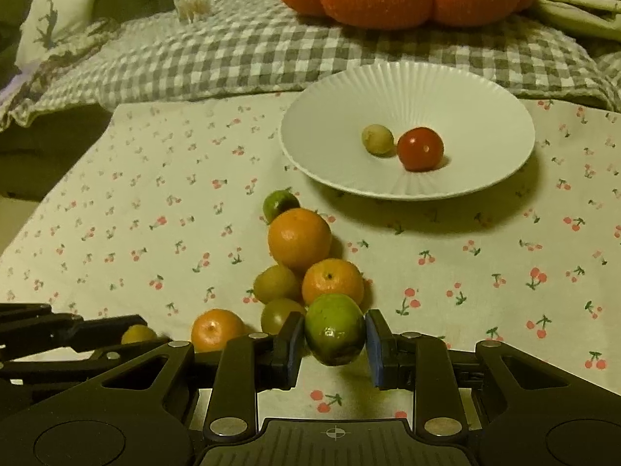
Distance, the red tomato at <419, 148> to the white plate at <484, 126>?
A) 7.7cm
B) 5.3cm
A) 7.7cm
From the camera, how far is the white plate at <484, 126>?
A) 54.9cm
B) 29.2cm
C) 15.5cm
B) 29.2cm
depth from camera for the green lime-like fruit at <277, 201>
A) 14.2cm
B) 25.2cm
B) 25.2cm
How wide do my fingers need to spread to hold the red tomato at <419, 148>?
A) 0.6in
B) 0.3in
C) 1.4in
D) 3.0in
C) 1.4in
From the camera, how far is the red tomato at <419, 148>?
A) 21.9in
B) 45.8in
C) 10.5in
C) 10.5in
